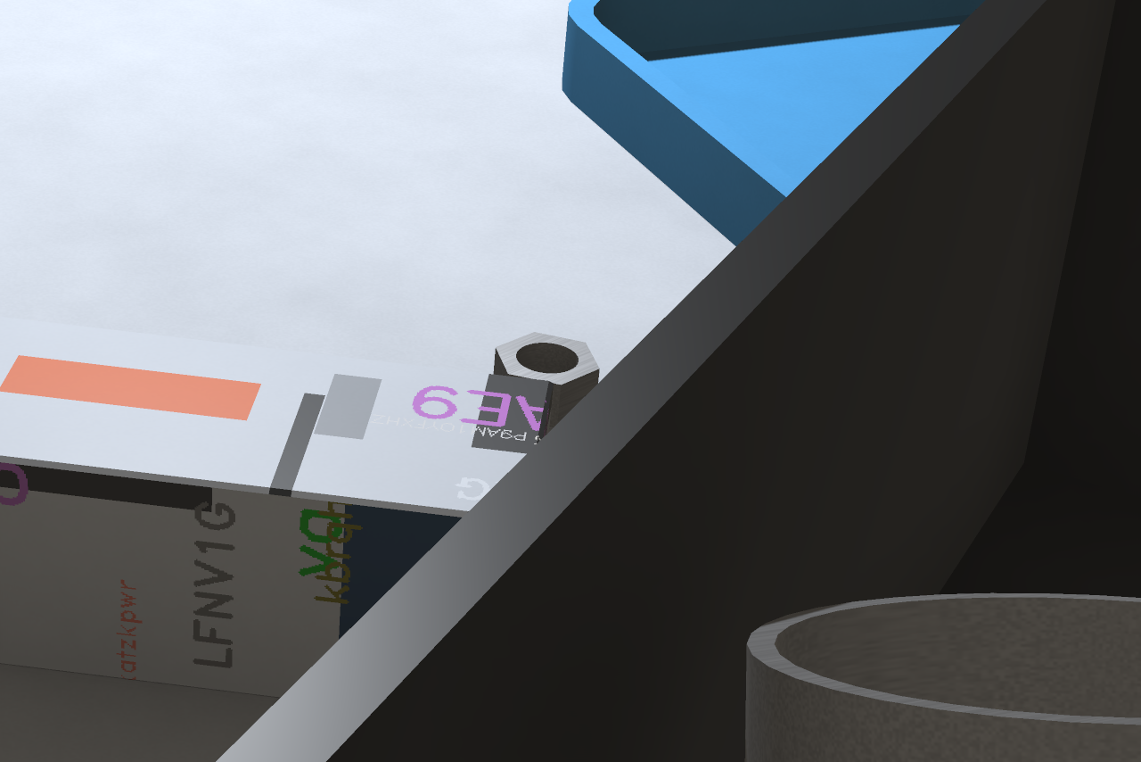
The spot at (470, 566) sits 26.1cm from the camera.
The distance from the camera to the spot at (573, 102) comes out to 66.7cm.
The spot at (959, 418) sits 44.9cm from the camera.
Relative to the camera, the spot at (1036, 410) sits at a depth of 51.5cm.
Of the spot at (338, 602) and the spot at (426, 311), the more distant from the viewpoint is the spot at (426, 311).
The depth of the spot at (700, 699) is 34.4cm.
